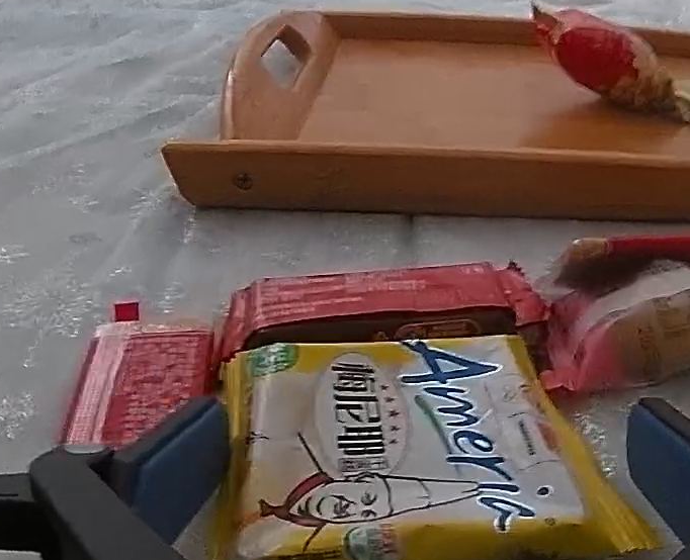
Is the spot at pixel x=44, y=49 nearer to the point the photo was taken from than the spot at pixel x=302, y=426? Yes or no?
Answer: No.
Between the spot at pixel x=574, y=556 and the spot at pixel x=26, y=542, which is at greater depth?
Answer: The spot at pixel x=574, y=556.
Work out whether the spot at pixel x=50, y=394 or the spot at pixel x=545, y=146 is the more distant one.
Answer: The spot at pixel x=545, y=146.
